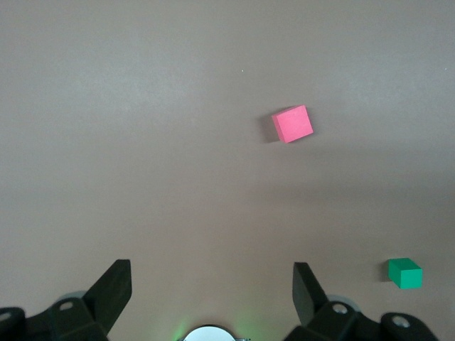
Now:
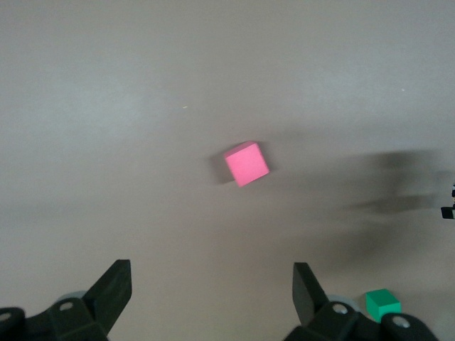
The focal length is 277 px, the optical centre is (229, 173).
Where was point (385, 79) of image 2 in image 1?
[430, 57]
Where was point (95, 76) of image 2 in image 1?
[169, 37]
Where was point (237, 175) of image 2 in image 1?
[284, 132]
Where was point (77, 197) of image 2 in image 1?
[142, 143]
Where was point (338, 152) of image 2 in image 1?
[376, 123]
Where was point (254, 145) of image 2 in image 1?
[302, 107]
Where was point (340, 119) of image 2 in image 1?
[381, 92]
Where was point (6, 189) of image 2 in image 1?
[84, 130]
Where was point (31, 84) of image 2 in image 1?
[115, 41]
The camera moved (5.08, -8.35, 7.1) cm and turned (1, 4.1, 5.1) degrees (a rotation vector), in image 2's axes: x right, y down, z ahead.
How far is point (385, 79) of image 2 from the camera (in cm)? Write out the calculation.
In image 1: (430, 57)
Lens distortion: small
Without the rotation = (430, 57) rotated by (-1, -4.1, -5.1) degrees = (390, 52)
Disparity in y = 52 - 79 = -27 px
Pixels from centre = 52 - 173 = -121 px
Depth = (focal length · move down - pixels from centre · move ahead) / disparity = (277 · (-8.35) - (-121) · 7.1) / (-27) = (-2312.95 - (-859.1)) / (-27) = -1453.85 / (-27) = 53.8 cm
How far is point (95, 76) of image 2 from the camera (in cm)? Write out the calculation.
In image 1: (169, 37)
Lens distortion: small
Without the rotation = (169, 37) rotated by (-1, -4.1, -5.1) degrees = (137, 47)
Disparity in x = 137 - 95 = 42 px
Pixels from centre = 137 - 229 = -92 px
Depth = (focal length · move right - pixels from centre · move ahead) / disparity = (277 · 5.08 - (-92) · 7.1) / 42 = (1407.16 - (-653.2)) / 42 = 2060.36 / 42 = 49.1 cm
